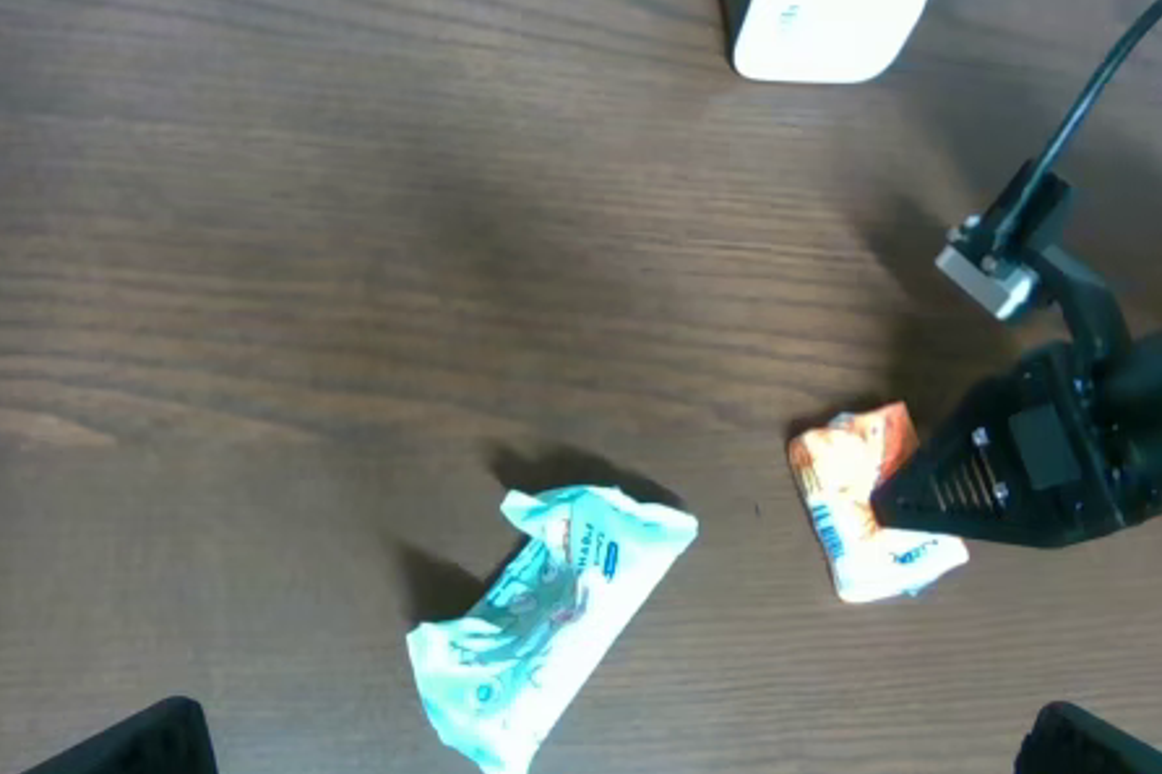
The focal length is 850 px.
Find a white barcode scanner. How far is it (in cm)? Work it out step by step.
Position in the image: (821, 29)
Opposite edges: (730, 31), (910, 31)
Size in pixels = 910 - 730 = 180 px
Physical size: about 9.0 cm
Distance from the camera = focal length * physical size / size in pixels = 850 * 9.0 / 180 = 42.5 cm
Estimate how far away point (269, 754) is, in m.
0.305
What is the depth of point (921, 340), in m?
0.413
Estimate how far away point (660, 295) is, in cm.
38.8
